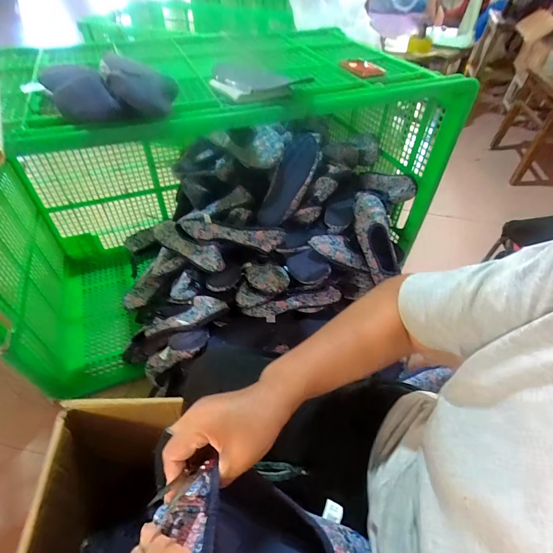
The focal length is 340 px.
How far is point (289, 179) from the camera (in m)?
0.87
